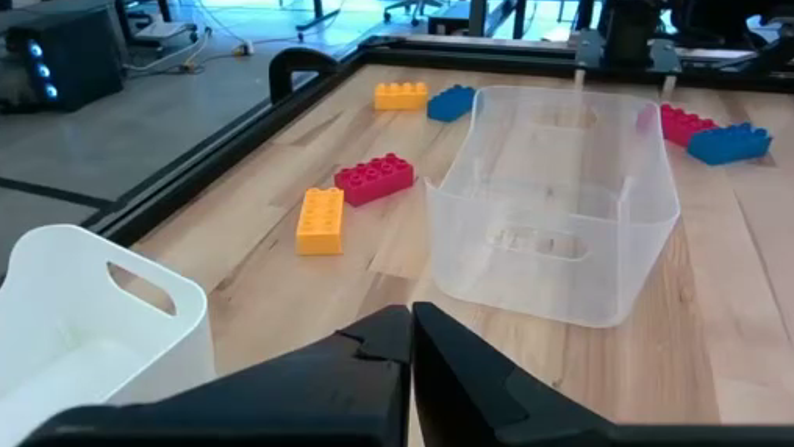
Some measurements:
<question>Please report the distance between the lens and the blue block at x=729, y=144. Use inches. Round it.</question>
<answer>18</answer>
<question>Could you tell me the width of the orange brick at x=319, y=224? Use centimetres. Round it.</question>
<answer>3</answer>
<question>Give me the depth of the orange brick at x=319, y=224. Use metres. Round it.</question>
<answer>0.38</answer>
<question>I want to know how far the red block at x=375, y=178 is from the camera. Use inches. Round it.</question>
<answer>17</answer>
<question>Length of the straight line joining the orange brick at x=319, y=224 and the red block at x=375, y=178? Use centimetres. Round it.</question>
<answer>8</answer>
